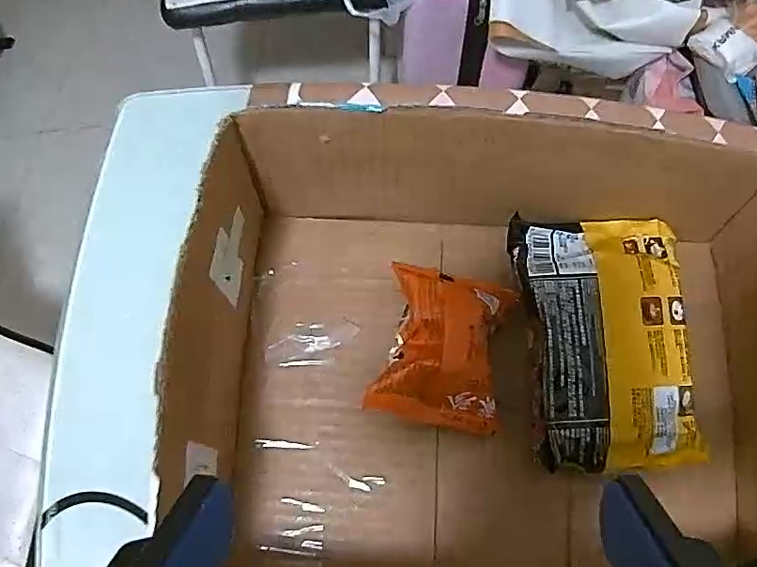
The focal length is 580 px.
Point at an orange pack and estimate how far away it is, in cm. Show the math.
Position in the image: (438, 380)
Opposite edges: (428, 422), (459, 279)
Span in the image = √((459 − 428)² + (422 − 279)²) = 146 px
True span ≈ 8.0 cm
Distance from the camera = focal length × true span ÷ span in the image = 580 × 8.0 ÷ 146 = 31.8 cm
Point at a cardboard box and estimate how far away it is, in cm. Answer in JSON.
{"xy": [380, 528], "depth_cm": 30.7}
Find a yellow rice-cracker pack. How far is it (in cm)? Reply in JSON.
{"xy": [615, 406], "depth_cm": 29.7}
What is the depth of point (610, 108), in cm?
41.1
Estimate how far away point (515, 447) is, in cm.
32.5
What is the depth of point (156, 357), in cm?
34.4
